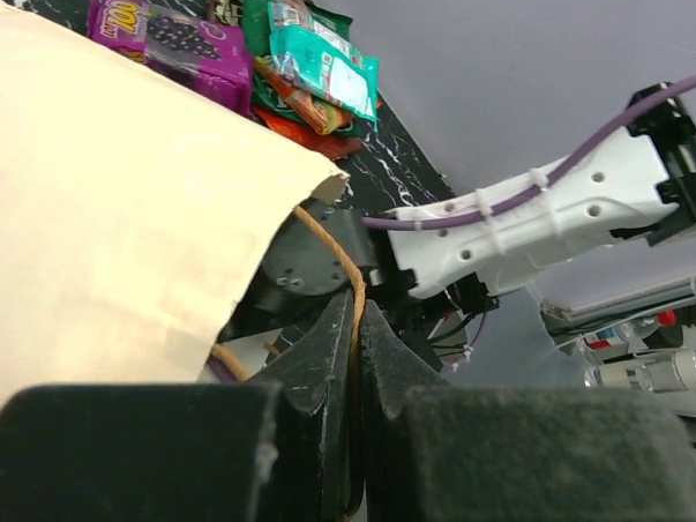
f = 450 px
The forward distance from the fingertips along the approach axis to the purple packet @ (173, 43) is 37.3 centimeters.
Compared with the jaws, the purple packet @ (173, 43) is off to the left.
